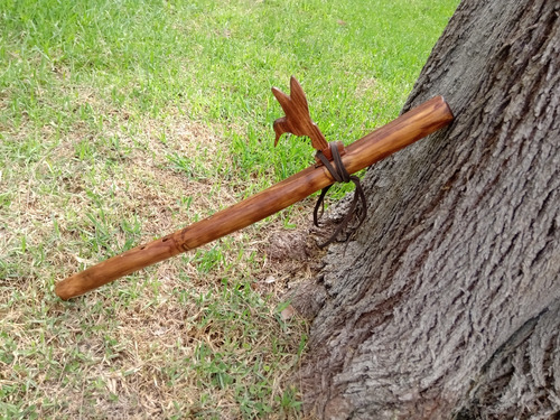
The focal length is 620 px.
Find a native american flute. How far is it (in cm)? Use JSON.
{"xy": [263, 201], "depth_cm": 81.5}
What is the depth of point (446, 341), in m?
0.80
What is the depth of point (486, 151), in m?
0.72
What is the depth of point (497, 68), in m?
0.71
